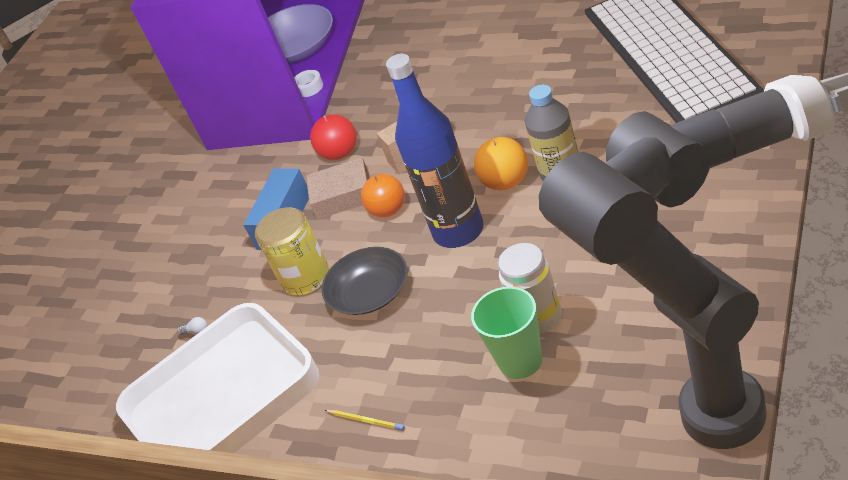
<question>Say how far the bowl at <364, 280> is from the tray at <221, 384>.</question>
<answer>around 0.24 m</answer>
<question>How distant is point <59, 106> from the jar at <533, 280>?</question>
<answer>around 1.16 m</answer>
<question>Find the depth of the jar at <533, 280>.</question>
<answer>around 1.41 m</answer>
